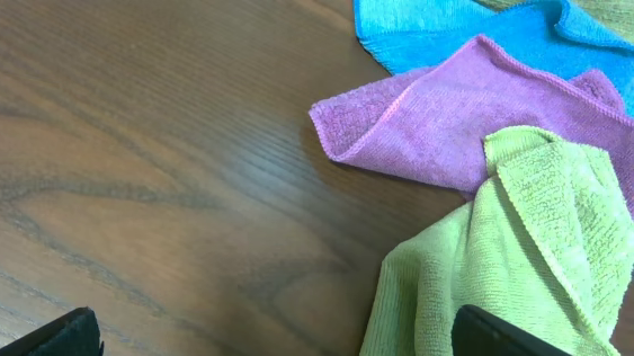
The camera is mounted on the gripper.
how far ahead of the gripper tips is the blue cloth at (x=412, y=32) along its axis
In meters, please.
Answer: 0.255 meters
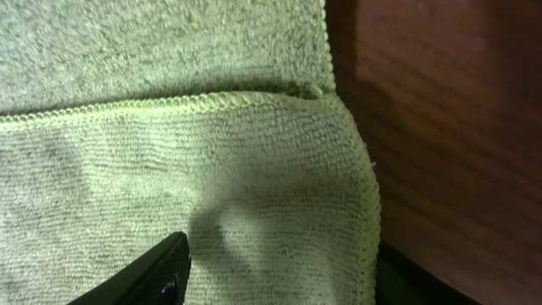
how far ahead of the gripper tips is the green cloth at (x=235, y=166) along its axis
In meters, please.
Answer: 0.008 meters
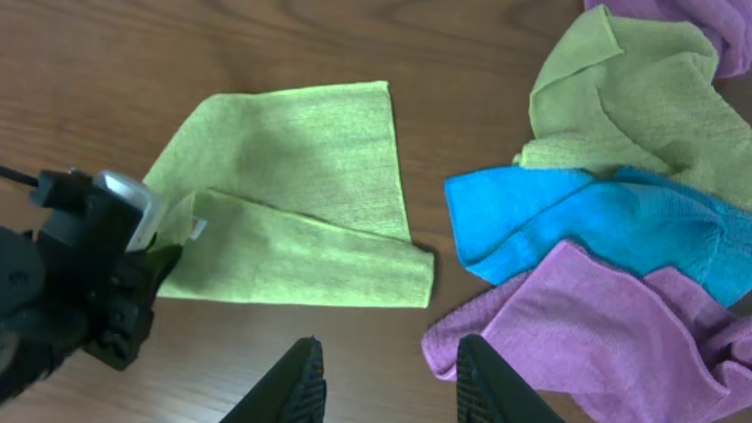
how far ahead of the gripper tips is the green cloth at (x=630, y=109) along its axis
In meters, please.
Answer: 0.324 meters
